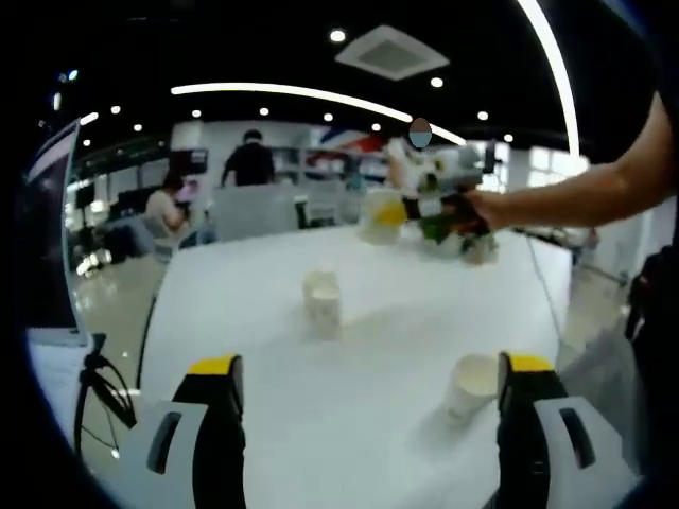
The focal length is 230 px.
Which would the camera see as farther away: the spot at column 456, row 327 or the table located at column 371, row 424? the spot at column 456, row 327
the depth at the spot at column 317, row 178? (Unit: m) About 5.200 metres.
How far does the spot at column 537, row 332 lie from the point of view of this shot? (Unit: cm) Depth: 41.1 centimetres.
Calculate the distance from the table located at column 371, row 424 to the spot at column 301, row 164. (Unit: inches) Best guess: 214.2 inches.
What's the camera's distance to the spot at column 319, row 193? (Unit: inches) It's 115.4 inches away.
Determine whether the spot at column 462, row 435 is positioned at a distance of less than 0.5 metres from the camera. Yes.
